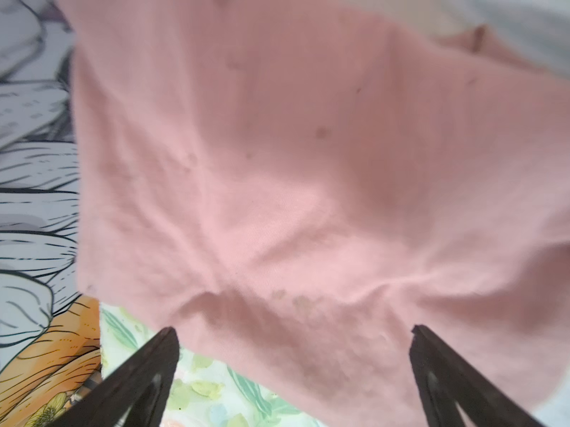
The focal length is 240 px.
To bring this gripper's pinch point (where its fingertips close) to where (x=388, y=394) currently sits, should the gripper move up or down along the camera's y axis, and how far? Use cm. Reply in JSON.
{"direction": "down", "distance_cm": 4.2}

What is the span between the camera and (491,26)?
0.09m

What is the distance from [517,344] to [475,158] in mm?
80

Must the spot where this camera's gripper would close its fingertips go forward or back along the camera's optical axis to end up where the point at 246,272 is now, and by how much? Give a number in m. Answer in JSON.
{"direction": "forward", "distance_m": 0.041}

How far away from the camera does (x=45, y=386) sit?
261mm

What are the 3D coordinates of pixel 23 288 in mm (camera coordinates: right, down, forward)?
(-209, 56, 204)

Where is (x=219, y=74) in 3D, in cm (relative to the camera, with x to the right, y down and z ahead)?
(-2.8, -5.6, 10.3)

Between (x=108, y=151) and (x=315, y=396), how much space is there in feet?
0.54

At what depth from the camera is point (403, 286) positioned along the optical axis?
0.11m

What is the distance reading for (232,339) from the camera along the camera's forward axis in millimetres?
149

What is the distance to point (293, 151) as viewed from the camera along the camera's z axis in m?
0.10

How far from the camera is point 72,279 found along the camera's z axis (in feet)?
0.80

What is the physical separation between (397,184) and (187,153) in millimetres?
96

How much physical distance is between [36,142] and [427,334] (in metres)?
0.26

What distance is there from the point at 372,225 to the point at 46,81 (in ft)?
0.73

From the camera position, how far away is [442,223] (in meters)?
0.10

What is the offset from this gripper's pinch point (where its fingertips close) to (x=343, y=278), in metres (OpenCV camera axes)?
(0.026, -0.018, 0.025)

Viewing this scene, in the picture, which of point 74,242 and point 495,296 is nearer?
point 495,296

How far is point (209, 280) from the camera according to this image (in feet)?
0.47

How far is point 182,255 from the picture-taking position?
5.43 inches

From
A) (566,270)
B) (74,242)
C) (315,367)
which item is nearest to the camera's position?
(566,270)

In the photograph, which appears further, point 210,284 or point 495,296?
point 210,284

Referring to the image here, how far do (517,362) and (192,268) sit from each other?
0.536 ft

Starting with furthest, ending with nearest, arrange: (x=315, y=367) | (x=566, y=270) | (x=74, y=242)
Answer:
(x=74, y=242) → (x=315, y=367) → (x=566, y=270)

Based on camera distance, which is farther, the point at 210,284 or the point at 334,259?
the point at 210,284

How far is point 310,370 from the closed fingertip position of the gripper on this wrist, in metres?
0.06

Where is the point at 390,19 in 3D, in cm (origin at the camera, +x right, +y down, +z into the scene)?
(4.6, -7.8, 9.9)
